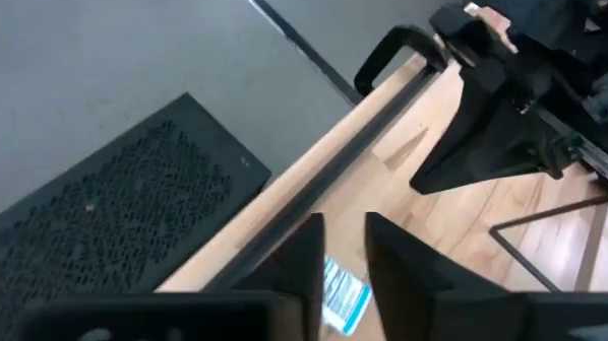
The spot at pixel 420,314 closer than the spot at pixel 266,148? Answer: Yes
The spot at pixel 483,61 closer than the spot at pixel 43,38? Answer: Yes
The spot at pixel 508,107 closer than the spot at pixel 594,214? Answer: Yes
What's the distance between the spot at pixel 420,314 and the spot at pixel 266,148? Answer: ~124cm
How far back from the lens is the spot at pixel 93,237? Answer: ~52cm
